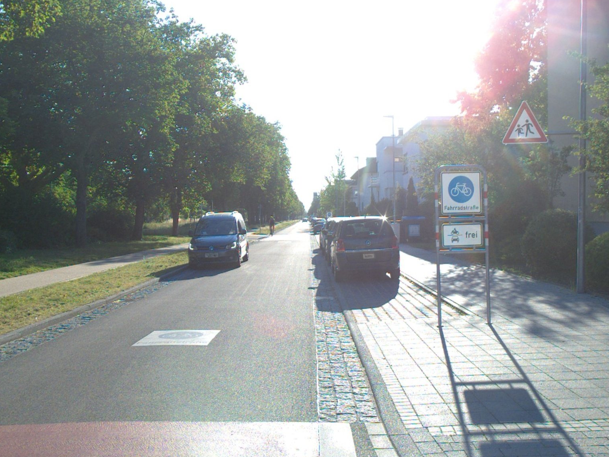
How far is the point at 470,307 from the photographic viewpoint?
1092 cm

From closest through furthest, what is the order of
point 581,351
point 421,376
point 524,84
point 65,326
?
point 421,376
point 581,351
point 65,326
point 524,84

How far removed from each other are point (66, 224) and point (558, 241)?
22463 millimetres

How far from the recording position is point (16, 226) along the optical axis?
87.4ft

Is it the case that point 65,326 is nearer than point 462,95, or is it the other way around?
point 65,326

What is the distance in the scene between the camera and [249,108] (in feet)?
156

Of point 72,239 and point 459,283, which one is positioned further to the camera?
point 72,239

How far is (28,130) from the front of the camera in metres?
27.2

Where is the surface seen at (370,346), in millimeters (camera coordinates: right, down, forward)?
(832, 1416, 8161)

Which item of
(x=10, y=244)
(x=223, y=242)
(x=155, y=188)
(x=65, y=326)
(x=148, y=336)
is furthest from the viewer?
(x=155, y=188)

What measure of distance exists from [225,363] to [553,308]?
5.60 metres

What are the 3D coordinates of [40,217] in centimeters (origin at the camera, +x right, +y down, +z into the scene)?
(-1118, -46, 2757)

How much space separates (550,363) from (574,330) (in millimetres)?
2103

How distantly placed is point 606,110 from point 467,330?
4732mm

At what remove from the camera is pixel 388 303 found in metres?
12.3

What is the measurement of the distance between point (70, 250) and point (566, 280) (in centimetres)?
2096

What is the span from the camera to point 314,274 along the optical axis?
19131 mm

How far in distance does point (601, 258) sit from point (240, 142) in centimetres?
3596

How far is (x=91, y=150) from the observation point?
96.1 ft

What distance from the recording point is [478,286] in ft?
45.2

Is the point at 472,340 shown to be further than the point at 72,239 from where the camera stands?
No

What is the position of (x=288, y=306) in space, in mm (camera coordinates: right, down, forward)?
(-305, 1432, 12413)

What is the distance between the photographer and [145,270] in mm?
20545
